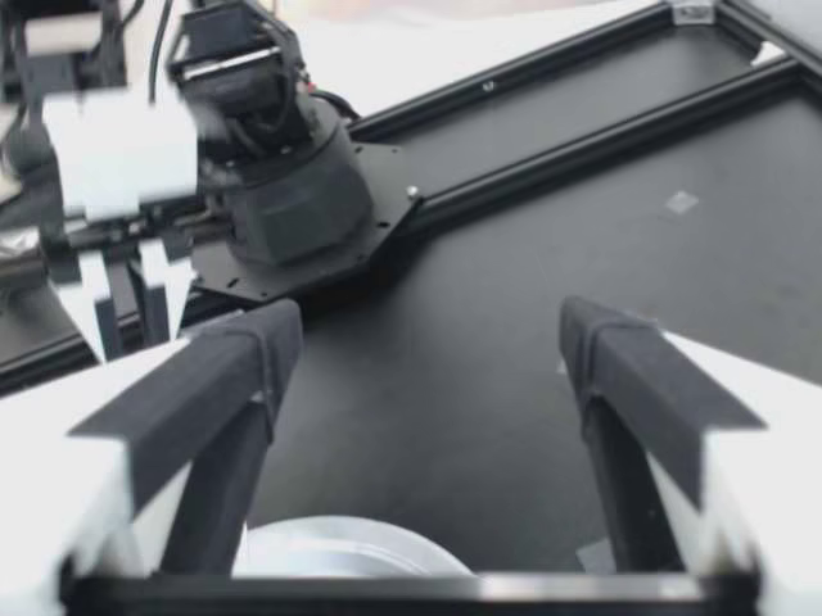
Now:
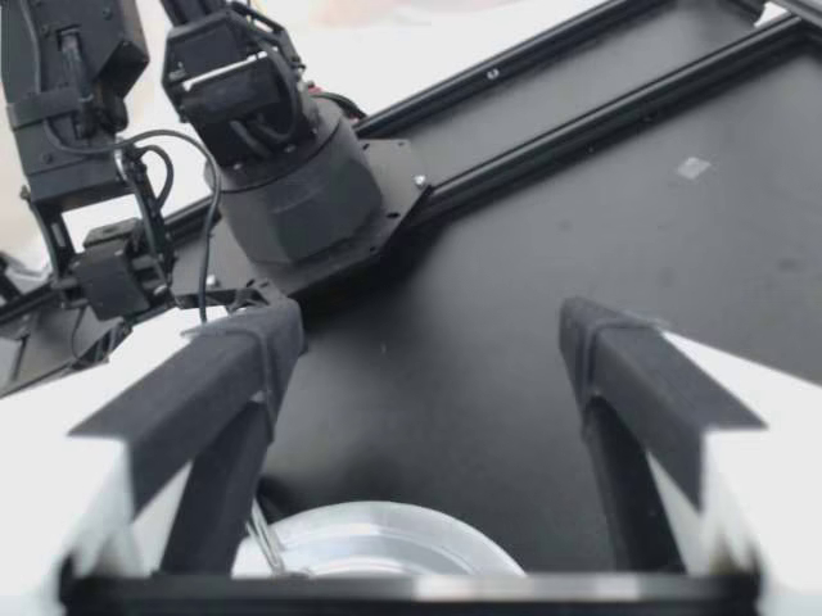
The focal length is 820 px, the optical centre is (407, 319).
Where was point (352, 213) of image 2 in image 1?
[342, 219]
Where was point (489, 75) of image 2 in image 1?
[485, 87]
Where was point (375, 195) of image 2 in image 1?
[366, 202]
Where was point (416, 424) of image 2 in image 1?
[395, 440]
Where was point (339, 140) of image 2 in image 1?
[335, 144]
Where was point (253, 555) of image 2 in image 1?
hidden
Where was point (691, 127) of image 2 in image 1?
[682, 161]
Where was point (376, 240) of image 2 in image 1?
[365, 248]
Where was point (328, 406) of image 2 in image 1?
[307, 414]
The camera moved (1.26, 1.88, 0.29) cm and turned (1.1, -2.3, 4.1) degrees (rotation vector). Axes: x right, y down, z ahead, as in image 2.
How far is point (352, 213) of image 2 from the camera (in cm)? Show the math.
Match in image 1: (342, 219)
Lens distortion: small
With the camera's turn undone = (342, 219) rotated by (-1.1, 2.3, -4.1) degrees = (369, 239)
Disparity in y = 239 - 213 = 26 px
Pixels from centre = 239 - 319 = -80 px
Depth = (focal length * move down - pixels from centre * move ahead) / disparity = (820 * 1.88 - (-80) * 0.29) / 26 = (1541.6 - (-23.2)) / 26 = 1564.8 / 26 = 60.2 cm
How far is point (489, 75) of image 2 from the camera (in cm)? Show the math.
Match in image 1: (485, 87)
Lens distortion: small
With the camera's turn undone = (485, 87) rotated by (-1.1, 2.3, -4.1) degrees = (502, 97)
Disparity in y = 97 - 75 = 22 px
Pixels from centre = 97 - 319 = -222 px
Depth = (focal length * move down - pixels from centre * move ahead) / disparity = (820 * 1.88 - (-222) * 0.29) / 22 = (1541.6 - (-64.38)) / 22 = 1605.98 / 22 = 73.0 cm
